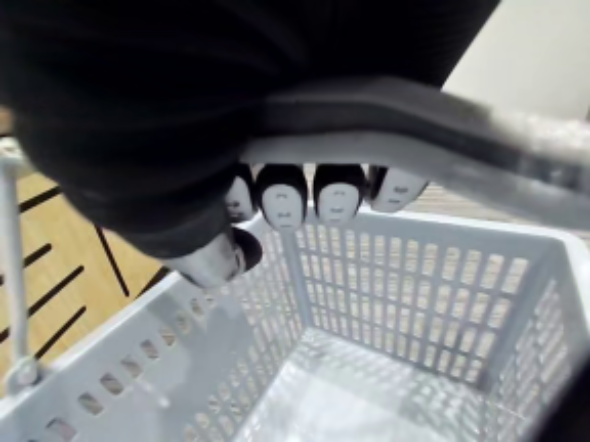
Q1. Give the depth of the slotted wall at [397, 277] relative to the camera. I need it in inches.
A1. Somewhere near 10.4 inches.

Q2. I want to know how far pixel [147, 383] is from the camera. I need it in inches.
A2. Pixel [147, 383] sits about 7.8 inches away.

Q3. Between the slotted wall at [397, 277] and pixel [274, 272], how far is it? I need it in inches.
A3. About 5.0 inches.

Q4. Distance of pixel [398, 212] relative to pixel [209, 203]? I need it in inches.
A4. Best guess: 8.0 inches.

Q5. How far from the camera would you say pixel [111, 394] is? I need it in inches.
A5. 7.0 inches from the camera.

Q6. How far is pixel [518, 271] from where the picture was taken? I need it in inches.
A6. The camera is 7.9 inches from pixel [518, 271].

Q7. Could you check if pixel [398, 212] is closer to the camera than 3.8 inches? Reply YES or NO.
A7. NO

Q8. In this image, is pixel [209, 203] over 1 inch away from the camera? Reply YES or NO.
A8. YES

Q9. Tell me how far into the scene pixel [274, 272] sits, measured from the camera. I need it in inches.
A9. Pixel [274, 272] sits about 12.1 inches away.

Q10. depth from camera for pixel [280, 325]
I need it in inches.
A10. Maybe 12.8 inches.

